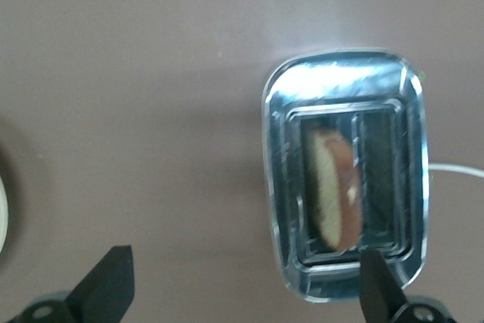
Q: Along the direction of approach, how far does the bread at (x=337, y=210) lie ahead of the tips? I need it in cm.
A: 16.0 cm
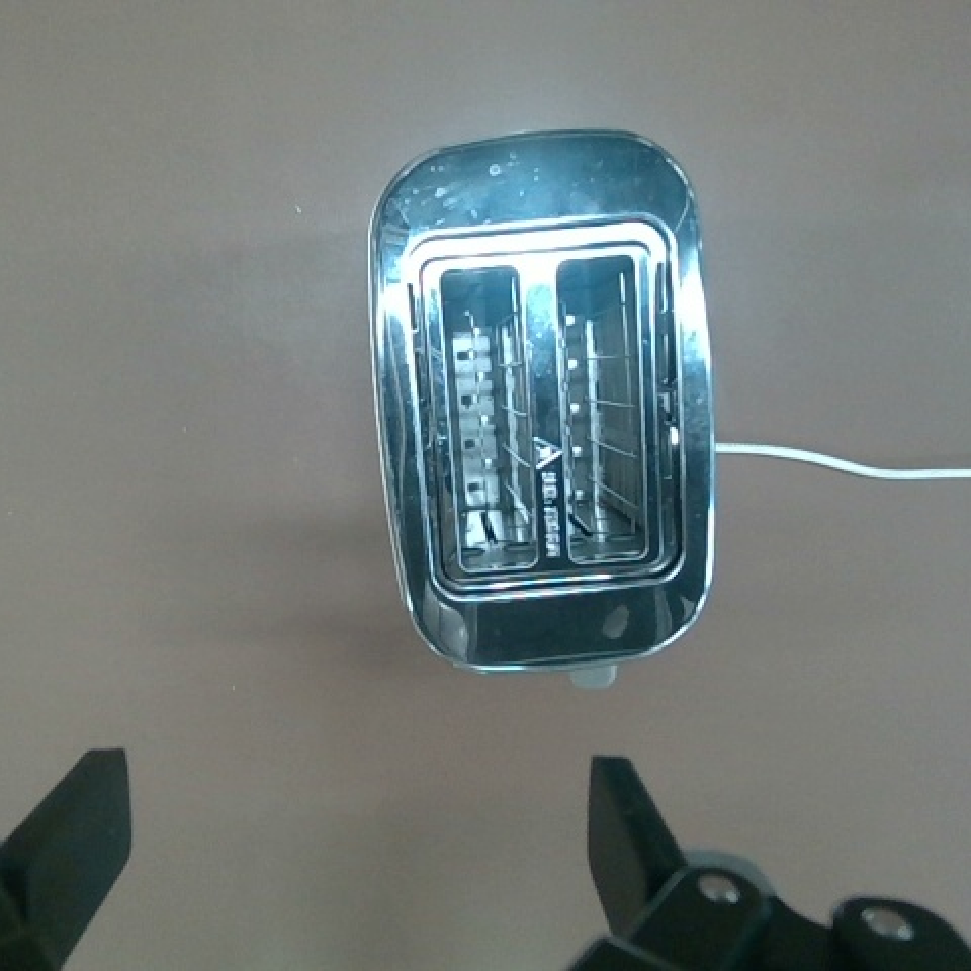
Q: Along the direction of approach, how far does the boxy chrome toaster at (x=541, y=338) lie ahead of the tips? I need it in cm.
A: 21.1 cm
